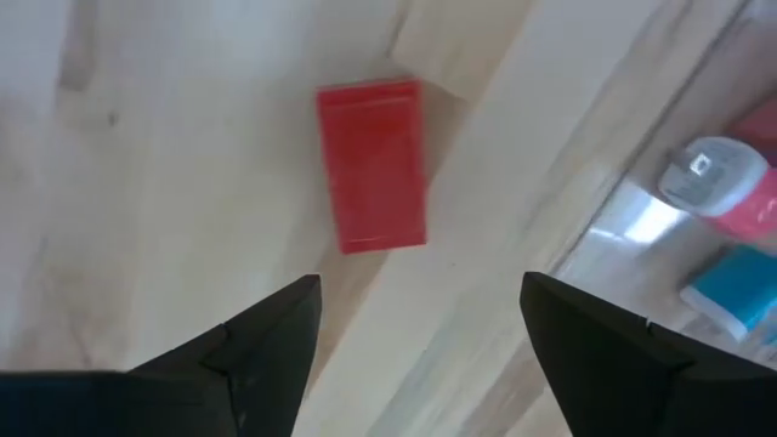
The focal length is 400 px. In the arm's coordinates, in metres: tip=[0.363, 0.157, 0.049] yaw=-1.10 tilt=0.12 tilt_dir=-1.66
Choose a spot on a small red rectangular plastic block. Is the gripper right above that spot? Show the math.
Small red rectangular plastic block: at (372, 164)
Spot straight below the gripper: (403, 217)
Offset right in the image: about -0.012 m
Offset up in the image: about 0.022 m
Image right, in the arm's axes = (cos(yaw), sin(yaw)) = (cos(-1.10), sin(-1.10)) = (0.454, -0.891)
Image up, in the arm's axes = (-sin(yaw), cos(yaw)) = (0.891, 0.454)
Move = offset right * image right + offset up * image up = -0.012 * (0.454, -0.891) + 0.022 * (0.891, 0.454) = (0.014, 0.021) m
Goal = tip + move = (0.363, 0.157) + (0.014, 0.021) = (0.377, 0.178) m
Length of the move = sqrt(0.014^2 + 0.021^2) = 0.025 m
Lined up (within 0.02 m)? 0.025 >= 0.02, so no
